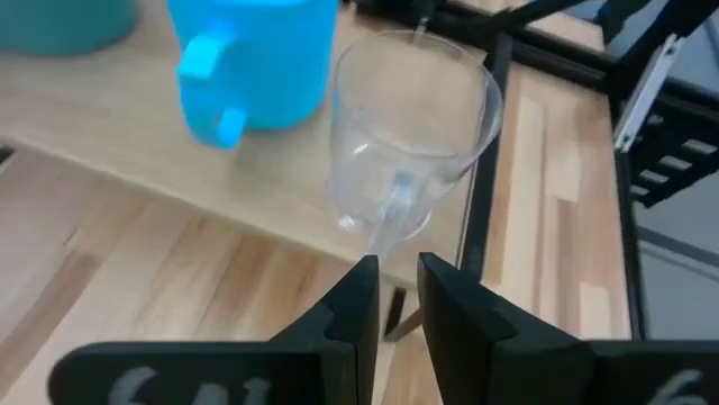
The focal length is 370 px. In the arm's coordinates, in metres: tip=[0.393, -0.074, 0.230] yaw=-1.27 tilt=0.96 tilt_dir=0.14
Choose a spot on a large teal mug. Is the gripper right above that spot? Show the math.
Large teal mug: pixel (48, 27)
Going straight down, the gripper lands at: (315, 384)
Error right in the image ≈ -0.189 m
Error up in the image ≈ 0.163 m
Image right, in the arm's axes = (cos(yaw), sin(yaw)) = (cos(-1.27), sin(-1.27)) = (0.296, -0.955)
Image up, in the arm's axes = (-sin(yaw), cos(yaw)) = (0.955, 0.296)
Move = error right × image right + error up × image up = -0.189 × (0.296, -0.955) + 0.163 × (0.955, 0.296) = (0.100, 0.229) m
New position = tip + move = (0.393, -0.074) + (0.100, 0.229) = (0.493, 0.155) m
Length of the move = √(0.100² + 0.229²) = 0.250 m
Lined up (within 0.02 m)? 0.250 ≥ 0.02, so no
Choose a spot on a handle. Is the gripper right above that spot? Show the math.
Handle: pixel (216, 119)
Going straight down, the gripper lands at: (315, 384)
Error right in the image ≈ -0.075 m
Error up in the image ≈ 0.086 m
Image right, in the arm's axes = (cos(yaw), sin(yaw)) = (cos(-1.27), sin(-1.27)) = (0.296, -0.955)
Image up, in the arm's axes = (-sin(yaw), cos(yaw)) = (0.955, 0.296)
Move = error right × image right + error up × image up = -0.075 × (0.296, -0.955) + 0.086 × (0.955, 0.296) = (0.060, 0.097) m
New position = tip + move = (0.393, -0.074) + (0.060, 0.097) = (0.453, 0.023) m
Length of the move = √(0.060² + 0.097²) = 0.114 m
Lined up (within 0.02 m)? 0.114 ≥ 0.02, so no
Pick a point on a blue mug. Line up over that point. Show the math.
Blue mug: pixel (253, 68)
Going straight down, the gripper lands at: (315, 384)
Error right in the image ≈ -0.060 m
Error up in the image ≈ 0.103 m
Image right, in the arm's axes = (cos(yaw), sin(yaw)) = (cos(-1.27), sin(-1.27)) = (0.296, -0.955)
Image up, in the arm's axes = (-sin(yaw), cos(yaw)) = (0.955, 0.296)
Move = error right × image right + error up × image up = -0.060 × (0.296, -0.955) + 0.103 × (0.955, 0.296) = (0.081, 0.088) m
New position = tip + move = (0.393, -0.074) + (0.081, 0.088) = (0.474, 0.014) m
Length of the move = √(0.081² + 0.088²) = 0.120 m
Lined up before the move (within 0.02 m)? 0.120 ≥ 0.02, so no
